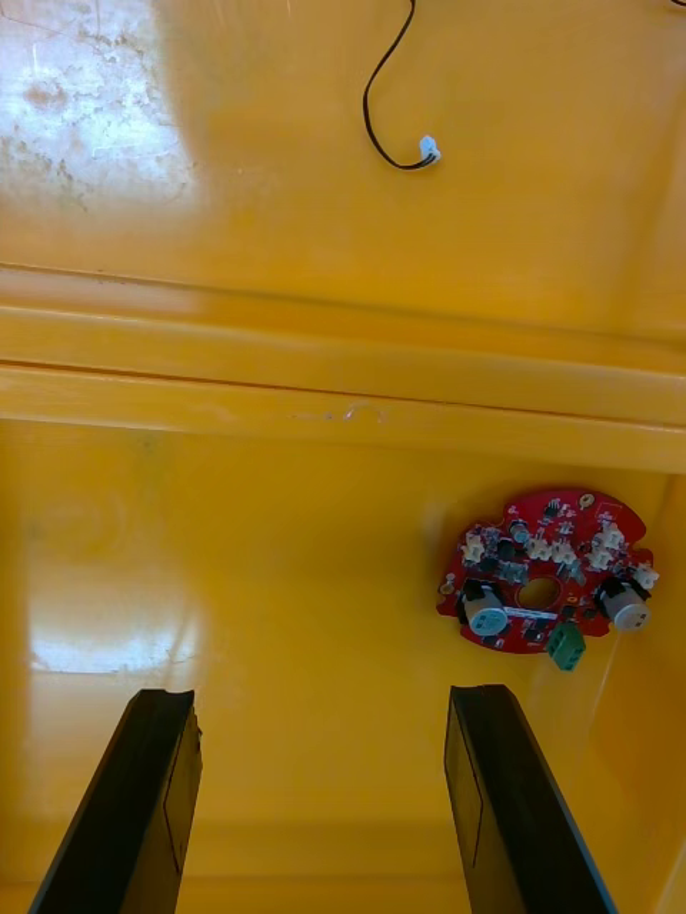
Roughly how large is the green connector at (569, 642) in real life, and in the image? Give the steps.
True span ≈ 1.7 cm
Endpoints: (553, 659), (580, 633)
Span in the image = √((580 − 553)² + (659 − 633)²) = 37 px
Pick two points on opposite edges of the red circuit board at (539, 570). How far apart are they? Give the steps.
True span ≈ 9.0 cm
Endpoints: (437, 597), (635, 546)
Span in the image = √((635 − 437)² + (597 − 546)²) = 204 px
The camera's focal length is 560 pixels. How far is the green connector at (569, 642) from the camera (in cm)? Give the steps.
Distance from the camera = focal length × true span / span in the image = 560 × 1.7 / 37 = 25.7 cm
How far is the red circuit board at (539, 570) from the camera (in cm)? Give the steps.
Distance from the camera = focal length × true span / span in the image = 560 × 9.0 / 204 = 24.7 cm
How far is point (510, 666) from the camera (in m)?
0.27
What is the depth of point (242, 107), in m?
0.19
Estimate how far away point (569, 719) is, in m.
0.29
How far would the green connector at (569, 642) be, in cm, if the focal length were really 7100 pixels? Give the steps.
Distance from the camera = focal length × true span / span in the image = 7100 × 1.7 / 37 = 326.2 cm
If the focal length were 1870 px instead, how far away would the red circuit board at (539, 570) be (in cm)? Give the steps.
Distance from the camera = focal length × true span / span in the image = 1870 × 9.0 / 204 = 82.5 cm
